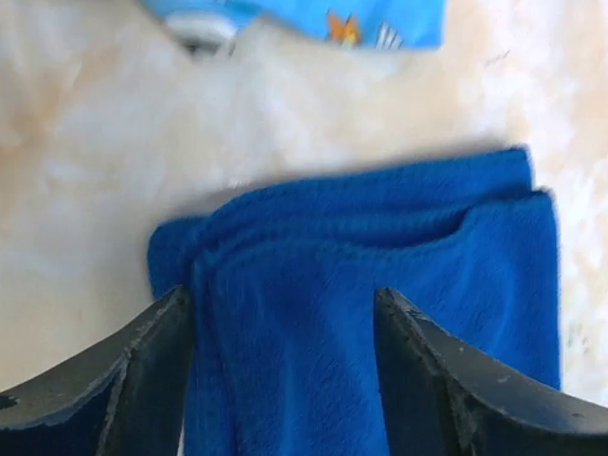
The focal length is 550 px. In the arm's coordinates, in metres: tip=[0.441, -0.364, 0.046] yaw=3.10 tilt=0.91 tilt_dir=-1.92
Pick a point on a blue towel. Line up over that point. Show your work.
Blue towel: pixel (435, 228)
Spot straight below the gripper: (259, 293)
Gap right in the image: about 0.065 m
Gap up in the image: about 0.021 m
Image right, in the arm's axes = (cos(yaw), sin(yaw)) = (cos(3.10), sin(3.10)) = (-0.999, 0.042)
Image up, in the arm's axes = (-sin(yaw), cos(yaw)) = (-0.042, -0.999)
Move = gap right * image right + gap up * image up = 0.065 * (-0.999, 0.042) + 0.021 * (-0.042, -0.999) = (-0.066, -0.018) m
New position = tip + move = (0.441, -0.364) + (-0.066, -0.018) = (0.375, -0.382) m
Distance to move = sqrt((-0.066)^2 + (-0.018)^2) = 0.068 m
Lined up to begin with (within 0.02 m)? 0.068 >= 0.02, so no
